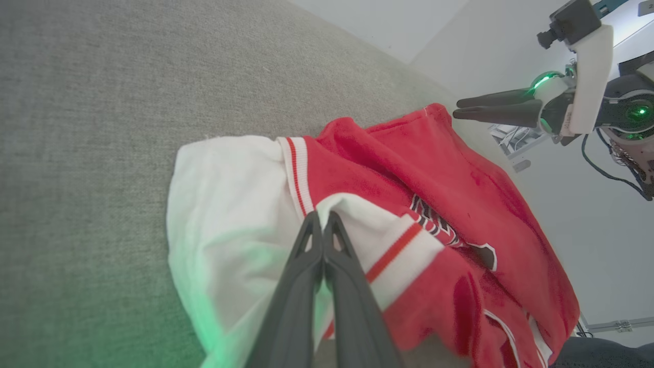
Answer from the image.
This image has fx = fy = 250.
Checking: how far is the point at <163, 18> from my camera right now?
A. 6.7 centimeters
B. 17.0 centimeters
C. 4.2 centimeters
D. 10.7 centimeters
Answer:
B.
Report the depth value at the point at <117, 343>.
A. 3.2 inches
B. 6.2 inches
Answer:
A.
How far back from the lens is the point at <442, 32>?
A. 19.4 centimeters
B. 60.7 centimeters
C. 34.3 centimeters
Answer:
B.
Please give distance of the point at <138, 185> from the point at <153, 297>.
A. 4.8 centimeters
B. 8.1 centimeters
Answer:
A.
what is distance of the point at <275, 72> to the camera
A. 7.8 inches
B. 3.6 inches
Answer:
A.
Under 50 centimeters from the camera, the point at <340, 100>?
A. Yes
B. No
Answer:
A.
